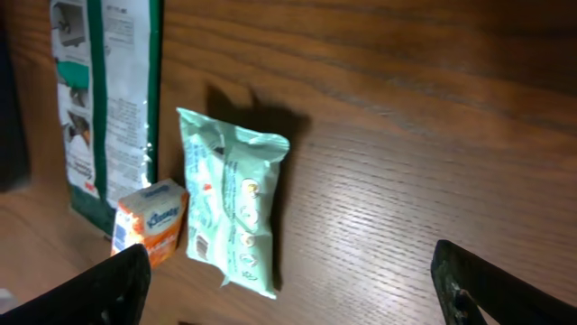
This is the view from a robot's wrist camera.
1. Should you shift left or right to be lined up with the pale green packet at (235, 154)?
The answer is left.
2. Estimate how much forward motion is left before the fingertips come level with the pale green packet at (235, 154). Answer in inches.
It's 3.4 in.
